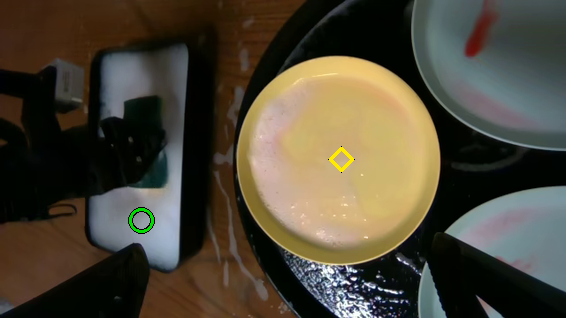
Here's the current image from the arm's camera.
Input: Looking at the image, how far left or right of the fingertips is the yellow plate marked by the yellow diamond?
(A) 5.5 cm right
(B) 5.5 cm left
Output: A
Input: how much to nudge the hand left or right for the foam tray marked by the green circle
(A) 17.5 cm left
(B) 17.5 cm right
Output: A
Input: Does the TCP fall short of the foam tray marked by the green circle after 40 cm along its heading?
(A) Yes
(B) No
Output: B
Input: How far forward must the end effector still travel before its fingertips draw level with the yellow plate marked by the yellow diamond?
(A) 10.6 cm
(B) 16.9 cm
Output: B
